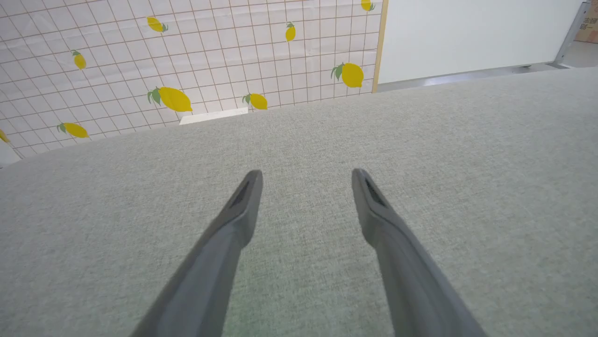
(1) The surface at (376,66) is how far from the camera in inches? Round it.
Solution: 31 inches.
(2) For this photo, is the surface at (331,185) or the surface at (137,48) closer to the camera?
Solution: The surface at (331,185).
(3) Can you tell if the surface at (363,291) is closer to the camera than the surface at (220,194)? Write 1 for yes and 0 for no.
Solution: 1
(4) How far is the surface at (363,291) located from the surface at (302,143) in inches? Round it.
Solution: 5 inches.
(5) Tell me the distance between the camera and the surface at (302,143). I need it in inches. Round it.
Solution: 9 inches.
(6) What is the depth value of the surface at (142,199) in inches? Round it.
Solution: 7 inches.
